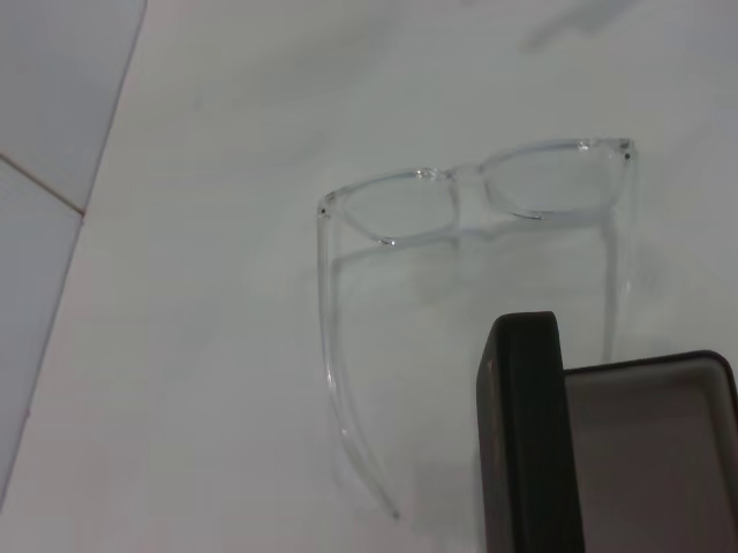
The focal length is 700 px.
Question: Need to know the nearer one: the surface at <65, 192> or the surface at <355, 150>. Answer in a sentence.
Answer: The surface at <65, 192> and the surface at <355, 150> differ in depth, and the closer of them is the surface at <355, 150>.

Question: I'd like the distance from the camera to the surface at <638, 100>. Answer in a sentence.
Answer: The surface at <638, 100> has a depth from the camera of 34 centimetres.

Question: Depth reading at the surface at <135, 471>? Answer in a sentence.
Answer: From the lens, the surface at <135, 471> is about 37 centimetres away.

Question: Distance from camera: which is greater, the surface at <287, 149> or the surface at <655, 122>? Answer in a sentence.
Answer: Out of the surface at <287, 149> and the surface at <655, 122>, the one further from the camera is the surface at <287, 149>.

